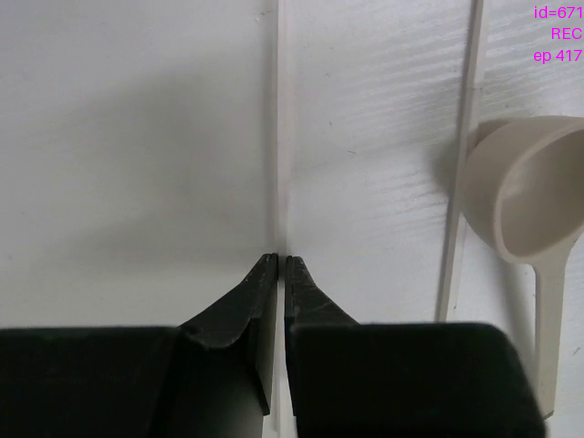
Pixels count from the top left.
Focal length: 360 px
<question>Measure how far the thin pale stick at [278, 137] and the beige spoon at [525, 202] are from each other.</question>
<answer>94 millimetres</answer>
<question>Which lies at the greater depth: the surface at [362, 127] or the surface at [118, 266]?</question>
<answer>the surface at [118, 266]</answer>
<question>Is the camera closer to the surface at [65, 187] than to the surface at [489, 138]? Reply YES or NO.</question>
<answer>NO</answer>
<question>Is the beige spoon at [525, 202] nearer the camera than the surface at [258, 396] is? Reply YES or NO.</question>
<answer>NO</answer>
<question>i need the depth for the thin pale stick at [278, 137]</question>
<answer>132 millimetres</answer>
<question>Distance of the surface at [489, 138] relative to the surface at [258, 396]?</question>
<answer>104 millimetres</answer>
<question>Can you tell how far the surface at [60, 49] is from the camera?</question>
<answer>121 millimetres</answer>
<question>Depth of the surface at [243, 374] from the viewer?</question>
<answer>61 millimetres</answer>
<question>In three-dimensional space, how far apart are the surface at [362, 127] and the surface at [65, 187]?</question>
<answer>121 millimetres</answer>
